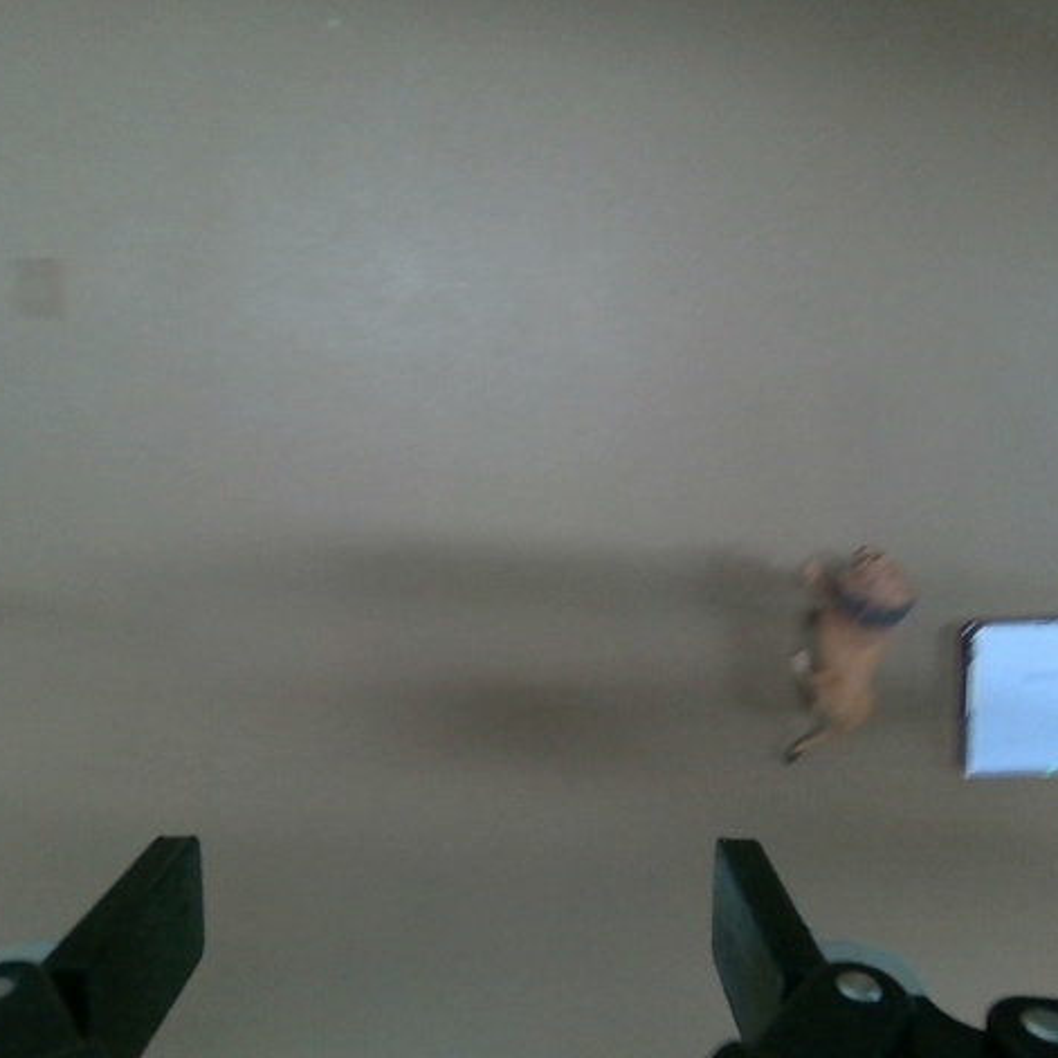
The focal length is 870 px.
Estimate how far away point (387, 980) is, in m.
0.489
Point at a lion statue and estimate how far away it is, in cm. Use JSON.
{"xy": [850, 652], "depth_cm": 42.4}
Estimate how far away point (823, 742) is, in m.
0.482
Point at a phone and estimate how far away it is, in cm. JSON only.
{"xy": [1038, 699], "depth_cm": 47.4}
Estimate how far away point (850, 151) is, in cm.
43.8
